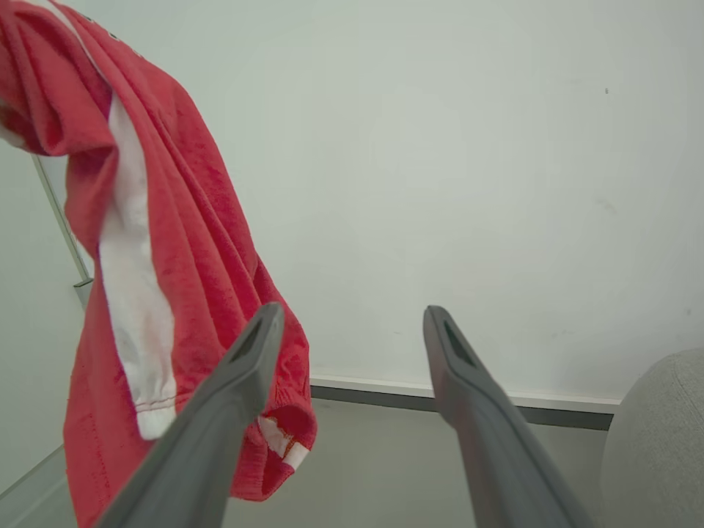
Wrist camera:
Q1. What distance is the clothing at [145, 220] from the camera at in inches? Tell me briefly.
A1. Around 6.4 inches.

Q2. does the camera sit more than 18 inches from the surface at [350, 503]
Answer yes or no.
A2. yes

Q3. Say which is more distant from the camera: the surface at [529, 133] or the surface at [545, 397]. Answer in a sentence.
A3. The surface at [545, 397] is further.

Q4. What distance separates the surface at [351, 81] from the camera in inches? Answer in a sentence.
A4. That's 23.2 inches.

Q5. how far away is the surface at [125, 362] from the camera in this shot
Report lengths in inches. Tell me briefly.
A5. 6.3 inches or so.

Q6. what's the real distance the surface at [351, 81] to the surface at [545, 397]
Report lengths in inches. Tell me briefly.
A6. 26.0 inches

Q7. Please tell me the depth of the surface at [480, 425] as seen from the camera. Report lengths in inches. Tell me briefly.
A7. 2.6 inches, roughly.

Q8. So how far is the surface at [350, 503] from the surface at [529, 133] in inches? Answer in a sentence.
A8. That's roughly 26.4 inches.

